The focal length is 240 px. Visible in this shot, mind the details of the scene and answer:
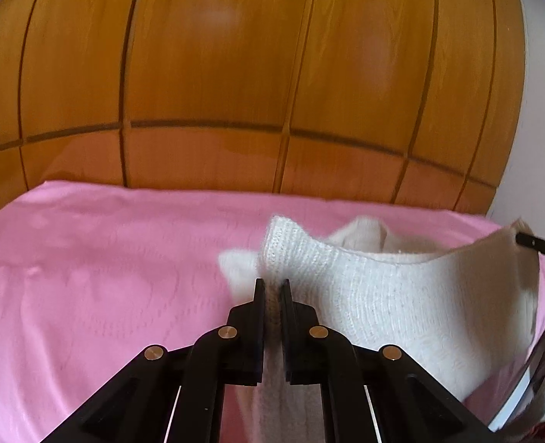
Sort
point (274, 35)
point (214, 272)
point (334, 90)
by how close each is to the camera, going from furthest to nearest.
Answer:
point (334, 90) → point (274, 35) → point (214, 272)

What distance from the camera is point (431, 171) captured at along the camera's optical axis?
0.67 m

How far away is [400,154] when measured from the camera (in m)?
0.61

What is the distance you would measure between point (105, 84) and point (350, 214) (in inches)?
25.41

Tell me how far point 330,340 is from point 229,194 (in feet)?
1.59

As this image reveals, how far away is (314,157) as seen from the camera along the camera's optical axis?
565 millimetres

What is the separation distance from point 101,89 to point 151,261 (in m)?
0.41

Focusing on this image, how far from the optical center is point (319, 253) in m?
0.18

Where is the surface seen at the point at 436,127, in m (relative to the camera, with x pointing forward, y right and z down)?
(0.583, 0.529, -0.304)

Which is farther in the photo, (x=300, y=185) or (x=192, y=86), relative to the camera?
(x=300, y=185)

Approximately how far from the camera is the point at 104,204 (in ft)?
1.29

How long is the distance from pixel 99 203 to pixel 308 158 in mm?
493

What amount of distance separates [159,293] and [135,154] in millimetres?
370

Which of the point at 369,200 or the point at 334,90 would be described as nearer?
the point at 334,90

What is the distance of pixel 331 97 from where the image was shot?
0.49 m

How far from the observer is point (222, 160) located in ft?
1.71

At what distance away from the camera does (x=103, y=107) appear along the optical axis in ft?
1.24

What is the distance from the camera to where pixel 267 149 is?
0.53m

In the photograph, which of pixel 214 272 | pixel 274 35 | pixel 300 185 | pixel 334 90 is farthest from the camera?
pixel 300 185

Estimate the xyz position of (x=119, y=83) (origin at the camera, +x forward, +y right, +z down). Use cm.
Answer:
(36.3, -32.8, -29.7)

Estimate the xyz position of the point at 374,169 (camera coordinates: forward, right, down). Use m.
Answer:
(0.618, 0.291, -0.149)

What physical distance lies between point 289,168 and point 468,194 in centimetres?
84.5

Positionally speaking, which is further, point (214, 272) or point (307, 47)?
point (307, 47)
